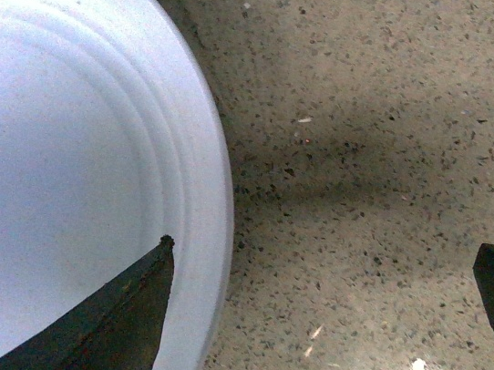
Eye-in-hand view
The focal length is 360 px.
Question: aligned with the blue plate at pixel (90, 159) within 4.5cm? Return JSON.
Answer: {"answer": false}

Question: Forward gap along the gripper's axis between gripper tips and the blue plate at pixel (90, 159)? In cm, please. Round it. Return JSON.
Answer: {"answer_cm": 4}

